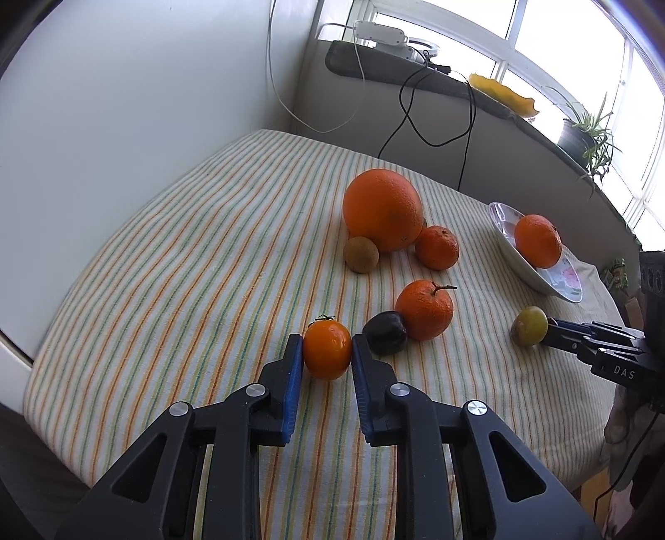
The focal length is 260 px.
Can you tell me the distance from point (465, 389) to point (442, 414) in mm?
81

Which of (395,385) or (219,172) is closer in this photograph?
(395,385)

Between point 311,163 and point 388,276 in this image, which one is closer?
point 388,276

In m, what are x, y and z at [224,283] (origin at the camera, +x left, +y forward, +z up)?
(0.064, 0.149, -0.005)

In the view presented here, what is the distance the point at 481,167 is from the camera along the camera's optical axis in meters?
0.49

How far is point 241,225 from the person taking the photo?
0.19 m

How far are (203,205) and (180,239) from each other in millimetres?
45

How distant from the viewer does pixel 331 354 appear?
10.9 centimetres

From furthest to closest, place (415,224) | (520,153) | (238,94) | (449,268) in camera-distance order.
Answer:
(520,153) > (238,94) > (449,268) > (415,224)

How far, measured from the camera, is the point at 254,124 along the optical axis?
13.48 inches

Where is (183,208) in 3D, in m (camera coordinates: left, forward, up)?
(0.123, 0.188, 0.058)

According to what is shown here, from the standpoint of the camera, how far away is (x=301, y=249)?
7.28 inches

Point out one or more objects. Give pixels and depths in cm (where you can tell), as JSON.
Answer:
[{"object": "green stalk", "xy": [323, 317]}, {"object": "cloth", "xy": [187, 249], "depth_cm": 16.0}, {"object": "stemmed mandarin", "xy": [424, 310], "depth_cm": 13.9}, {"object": "dark plum", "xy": [385, 332], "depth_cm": 13.5}, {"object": "small brown fruit", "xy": [360, 254], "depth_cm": 17.5}]

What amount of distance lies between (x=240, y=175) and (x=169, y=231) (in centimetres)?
10.5

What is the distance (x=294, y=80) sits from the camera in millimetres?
409

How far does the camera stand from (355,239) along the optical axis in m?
0.18

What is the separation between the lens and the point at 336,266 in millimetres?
181

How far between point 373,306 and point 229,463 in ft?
0.43
